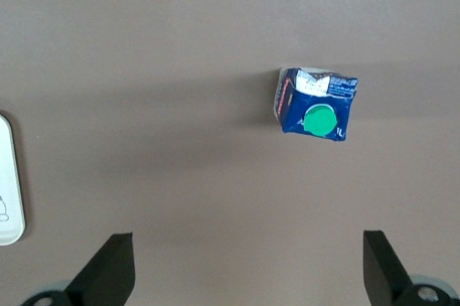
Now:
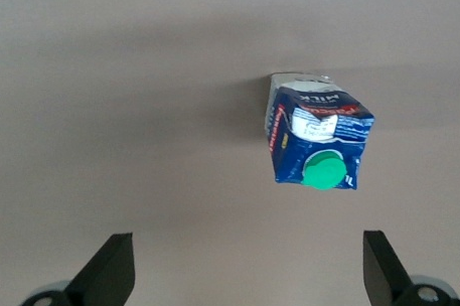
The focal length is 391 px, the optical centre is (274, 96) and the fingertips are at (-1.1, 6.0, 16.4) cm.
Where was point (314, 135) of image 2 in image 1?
[312, 90]
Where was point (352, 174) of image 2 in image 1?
[342, 126]
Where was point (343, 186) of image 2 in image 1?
[335, 138]
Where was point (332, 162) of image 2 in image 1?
[326, 112]
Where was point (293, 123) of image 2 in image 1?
[296, 82]
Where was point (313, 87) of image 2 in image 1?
[313, 69]
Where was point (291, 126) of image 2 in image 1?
[295, 85]
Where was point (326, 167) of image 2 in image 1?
[321, 116]
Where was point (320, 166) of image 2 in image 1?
[316, 115]
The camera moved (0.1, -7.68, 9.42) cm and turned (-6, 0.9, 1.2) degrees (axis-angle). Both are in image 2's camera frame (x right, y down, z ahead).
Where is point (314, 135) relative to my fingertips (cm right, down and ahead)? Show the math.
In image 1: (312, 90)
Lens distortion: small
Corrected for the turn = (312, 90) rotated by (6, -0.9, -1.2) degrees = (305, 48)
Parallax in y = 48 - 135 = -87 px
Pixels from centre = 48 - 96 = -48 px
Depth = (focal length * move down - pixels from centre * move ahead) / parallax = (391 * (-7.68) - (-48) * 9.42) / (-87) = (-3002.88 - (-452.16)) / (-87) = -2550.72 / (-87) = 29.3 cm
Right of the camera = (x - centre x) * depth / focal length = (314 - 274) * 29.3 / 391 = 3.0 cm
Down from the camera = (y - centre y) * depth / focal length = (135 - 96) * 29.3 / 391 = 2.9 cm
Offset = (right, down, depth) - fingertips = (3.0, 2.9, 29.3) - (-1.1, 6.0, 16.4) = (4.1, -3.1, 12.9) cm
Between the fingers? no
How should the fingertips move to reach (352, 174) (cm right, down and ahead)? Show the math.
In image 1: (342, 126)
Lens distortion: small
Corrected for the turn = (342, 126) rotated by (6, -0.9, -1.2) degrees = (336, 84)
Parallax in y = 84 - 174 = -90 px
Pixels from centre = 84 - 96 = -12 px
Depth = (focal length * move down - pixels from centre * move ahead) / parallax = (391 * (-7.68) - (-12) * 9.42) / (-90) = (-3002.88 - (-113.04)) / (-90) = -2889.84 / (-90) = 32.1 cm
Right of the camera = (x - centre x) * depth / focal length = (352 - 274) * 32.1 / 391 = 6.4 cm
Down from the camera = (y - centre y) * depth / focal length = (174 - 96) * 32.1 / 391 = 6.4 cm
Offset = (right, down, depth) - fingertips = (6.4, 6.4, 32.1) - (-1.1, 6.0, 16.4) = (7.5, 0.4, 15.7) cm
Between the fingers? no
